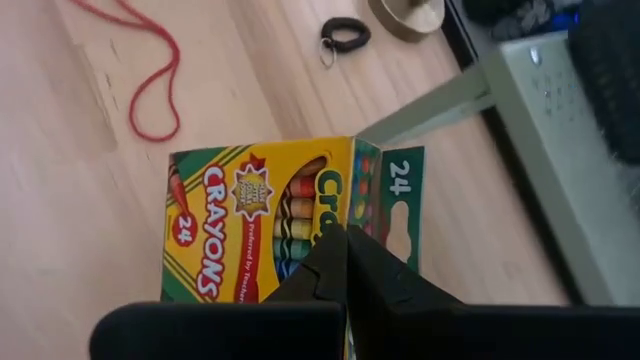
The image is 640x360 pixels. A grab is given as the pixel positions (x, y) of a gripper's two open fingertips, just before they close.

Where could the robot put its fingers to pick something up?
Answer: [[336, 9], [351, 66]]

